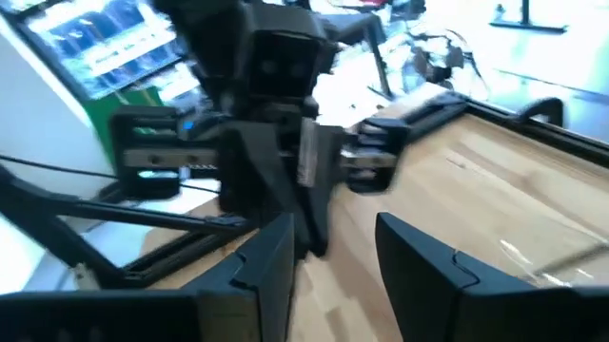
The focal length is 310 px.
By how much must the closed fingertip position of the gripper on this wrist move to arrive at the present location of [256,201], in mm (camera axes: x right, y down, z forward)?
(-40, -2, 59)

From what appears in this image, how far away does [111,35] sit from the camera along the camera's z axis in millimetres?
2765

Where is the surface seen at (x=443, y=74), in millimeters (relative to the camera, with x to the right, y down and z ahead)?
(794, -579, 1821)

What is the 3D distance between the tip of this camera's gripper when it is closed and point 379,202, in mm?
402

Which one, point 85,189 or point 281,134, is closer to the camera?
point 281,134

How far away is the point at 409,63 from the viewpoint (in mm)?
1894

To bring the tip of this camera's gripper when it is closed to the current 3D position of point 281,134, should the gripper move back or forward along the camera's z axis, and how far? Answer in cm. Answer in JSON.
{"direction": "forward", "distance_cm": 7.9}

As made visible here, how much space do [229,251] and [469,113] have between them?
0.514m

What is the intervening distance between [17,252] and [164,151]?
3276 millimetres

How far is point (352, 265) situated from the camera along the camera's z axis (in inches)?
16.65

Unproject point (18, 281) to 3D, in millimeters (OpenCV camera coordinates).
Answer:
(-2250, 848, 2357)

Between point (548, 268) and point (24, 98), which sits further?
point (24, 98)

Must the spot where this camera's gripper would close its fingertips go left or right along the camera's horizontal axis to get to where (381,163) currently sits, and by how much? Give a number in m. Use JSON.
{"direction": "right", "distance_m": 0.040}

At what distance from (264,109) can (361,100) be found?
2474 mm

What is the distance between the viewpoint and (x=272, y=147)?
16.4cm

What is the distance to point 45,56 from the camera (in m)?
2.623

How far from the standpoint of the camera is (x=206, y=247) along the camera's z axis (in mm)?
551

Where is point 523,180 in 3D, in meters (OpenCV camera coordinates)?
(0.296, 0.013, 0.423)

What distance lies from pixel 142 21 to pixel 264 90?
3.341 m

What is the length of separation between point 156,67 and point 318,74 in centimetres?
333.9

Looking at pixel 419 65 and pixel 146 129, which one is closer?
pixel 146 129

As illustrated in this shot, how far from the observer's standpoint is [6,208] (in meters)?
0.415

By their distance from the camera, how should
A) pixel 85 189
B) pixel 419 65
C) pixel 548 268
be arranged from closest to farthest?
pixel 548 268 < pixel 419 65 < pixel 85 189

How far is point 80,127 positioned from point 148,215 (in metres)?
3.051

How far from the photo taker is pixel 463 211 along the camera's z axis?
1.386 feet

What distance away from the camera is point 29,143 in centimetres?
265.8

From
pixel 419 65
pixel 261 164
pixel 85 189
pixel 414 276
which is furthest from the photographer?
pixel 85 189
